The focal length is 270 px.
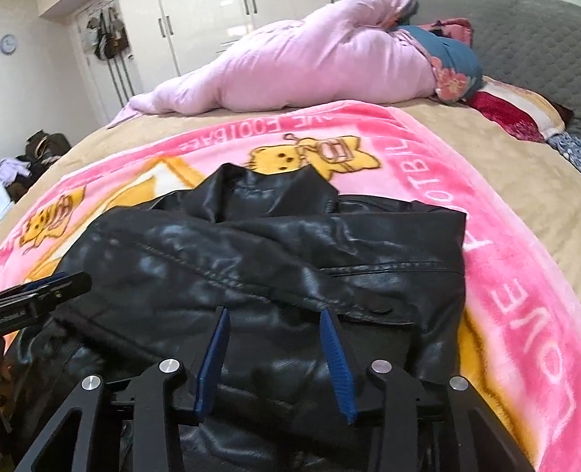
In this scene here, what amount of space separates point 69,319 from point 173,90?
100.1 centimetres

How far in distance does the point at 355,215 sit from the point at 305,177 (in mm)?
108

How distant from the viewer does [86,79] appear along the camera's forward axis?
215.3 cm

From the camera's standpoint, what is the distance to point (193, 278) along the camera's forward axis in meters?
0.213

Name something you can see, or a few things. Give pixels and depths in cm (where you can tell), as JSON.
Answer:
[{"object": "pink quilt", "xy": [312, 65], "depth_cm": 60.1}, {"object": "grey quilted headboard", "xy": [540, 39]}]

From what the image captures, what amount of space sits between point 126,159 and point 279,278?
62.1 centimetres

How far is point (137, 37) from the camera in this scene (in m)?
1.686

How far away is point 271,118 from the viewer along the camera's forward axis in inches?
21.75

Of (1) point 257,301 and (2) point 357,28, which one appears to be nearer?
(1) point 257,301

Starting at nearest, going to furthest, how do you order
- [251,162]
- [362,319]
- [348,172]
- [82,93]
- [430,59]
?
[362,319], [348,172], [251,162], [430,59], [82,93]

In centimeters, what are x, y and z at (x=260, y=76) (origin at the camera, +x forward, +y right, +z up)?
(65.5, -7.8, 44.8)

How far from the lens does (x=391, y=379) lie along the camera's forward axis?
0.225 feet

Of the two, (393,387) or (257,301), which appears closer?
(393,387)

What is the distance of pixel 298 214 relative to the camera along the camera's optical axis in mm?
265

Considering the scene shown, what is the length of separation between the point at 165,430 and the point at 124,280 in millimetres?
215

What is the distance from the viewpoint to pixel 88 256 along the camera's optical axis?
24.6 cm

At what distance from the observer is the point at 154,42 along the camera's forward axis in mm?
1775

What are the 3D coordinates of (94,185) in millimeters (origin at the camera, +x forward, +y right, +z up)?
(476, -435, 119)
